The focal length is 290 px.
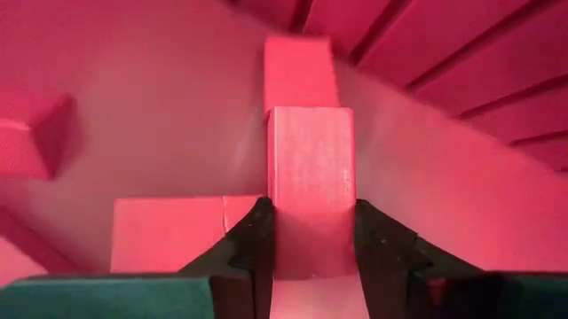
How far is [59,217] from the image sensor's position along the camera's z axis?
0.130 meters

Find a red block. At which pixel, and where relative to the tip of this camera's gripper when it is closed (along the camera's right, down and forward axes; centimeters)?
(311,168), offset (-0.1, -1.7, -0.5)

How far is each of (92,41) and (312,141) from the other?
0.397ft

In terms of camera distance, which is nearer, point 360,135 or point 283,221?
point 283,221

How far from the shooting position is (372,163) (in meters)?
0.154

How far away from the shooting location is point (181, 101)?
143 mm

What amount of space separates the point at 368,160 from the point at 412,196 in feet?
0.101

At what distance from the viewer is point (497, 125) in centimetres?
15.1

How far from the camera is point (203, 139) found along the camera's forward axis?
14.3 cm

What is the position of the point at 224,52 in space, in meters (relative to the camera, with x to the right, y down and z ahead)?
(-0.032, -0.057, 0.149)

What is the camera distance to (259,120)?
148 mm

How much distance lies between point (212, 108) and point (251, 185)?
44 mm

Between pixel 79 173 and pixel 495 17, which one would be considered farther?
pixel 79 173

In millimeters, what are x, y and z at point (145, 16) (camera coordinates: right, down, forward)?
(-72, -74, 144)

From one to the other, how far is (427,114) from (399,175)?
39 mm

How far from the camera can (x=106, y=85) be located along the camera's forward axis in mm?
138

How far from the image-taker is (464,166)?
16.1 centimetres

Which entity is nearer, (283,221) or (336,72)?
(283,221)
